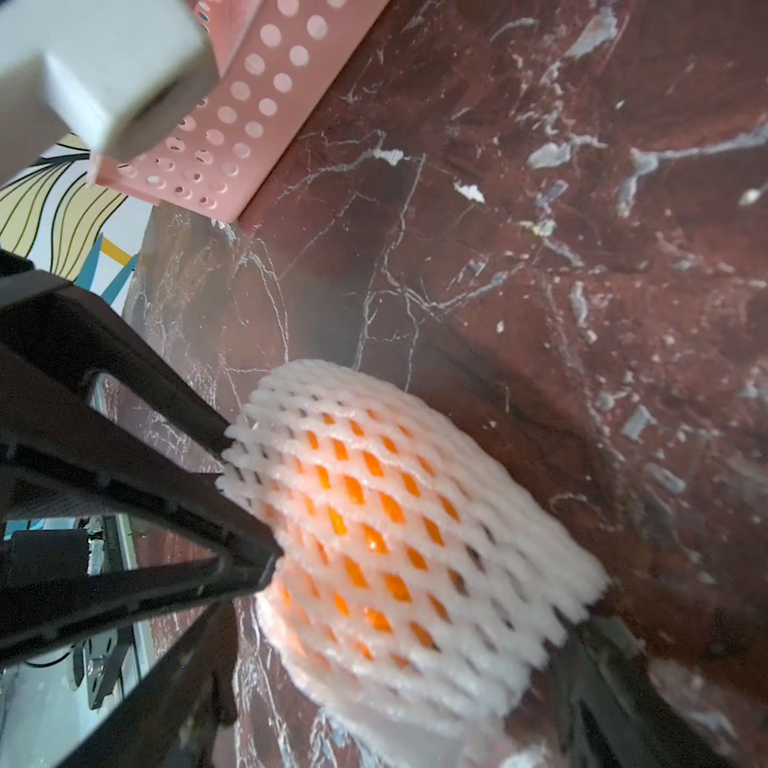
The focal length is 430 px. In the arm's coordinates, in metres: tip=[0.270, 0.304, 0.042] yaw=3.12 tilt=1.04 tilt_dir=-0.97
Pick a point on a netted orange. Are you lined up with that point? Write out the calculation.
Netted orange: at (381, 533)
Where the gripper would land, going straight down: (389, 624)
Gap right in the picture: about 0.002 m
Gap up in the picture: about 0.018 m
Picture right, in the arm's axes = (cos(yaw), sin(yaw)) = (cos(3.12), sin(3.12)) = (-1.000, 0.022)
Picture up, in the arm's axes = (-sin(yaw), cos(yaw)) = (-0.022, -1.000)
Move = gap right * picture right + gap up * picture up = 0.002 * (-1.000, 0.022) + 0.018 * (-0.022, -1.000) = (-0.002, -0.018) m
Target = tip + move = (0.270, 0.304) + (-0.002, -0.018) = (0.268, 0.286) m
Length of the move = sqrt((-0.002)^2 + (-0.018)^2) = 0.018 m
Lined up (within 0.02 m)? 0.018 < 0.02, so yes
